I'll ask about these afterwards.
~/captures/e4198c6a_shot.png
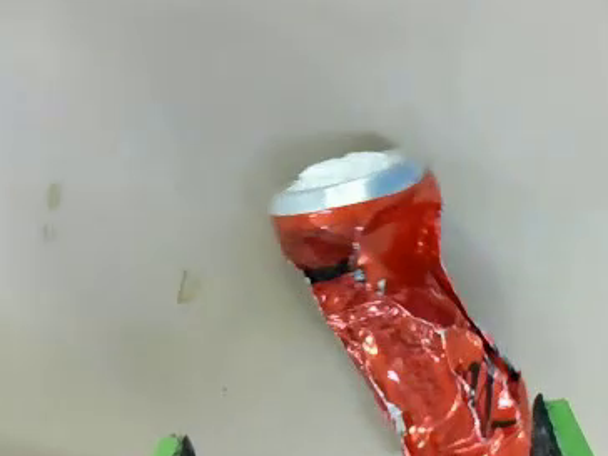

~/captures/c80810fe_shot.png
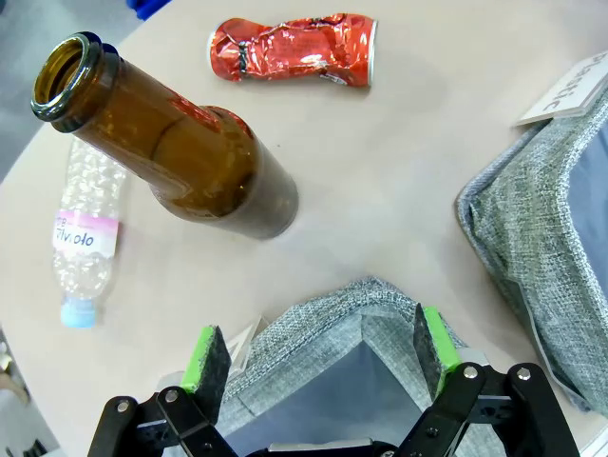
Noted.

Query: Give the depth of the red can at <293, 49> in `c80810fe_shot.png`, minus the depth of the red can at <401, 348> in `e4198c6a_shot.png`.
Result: 3.4 centimeters
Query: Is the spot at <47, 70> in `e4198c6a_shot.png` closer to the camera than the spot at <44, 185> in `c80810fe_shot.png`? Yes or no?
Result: yes
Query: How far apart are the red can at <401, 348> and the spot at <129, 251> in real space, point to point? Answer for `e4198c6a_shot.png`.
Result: roughly 10.0 centimeters
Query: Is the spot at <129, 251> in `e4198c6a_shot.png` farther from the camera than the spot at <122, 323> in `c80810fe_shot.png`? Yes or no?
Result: no
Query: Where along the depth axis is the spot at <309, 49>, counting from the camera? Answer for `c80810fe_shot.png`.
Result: roughly 21.7 centimeters
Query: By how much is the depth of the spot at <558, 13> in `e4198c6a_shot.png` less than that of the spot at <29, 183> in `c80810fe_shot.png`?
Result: 8.5 centimeters
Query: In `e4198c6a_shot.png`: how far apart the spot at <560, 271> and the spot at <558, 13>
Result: roughly 10.2 centimeters
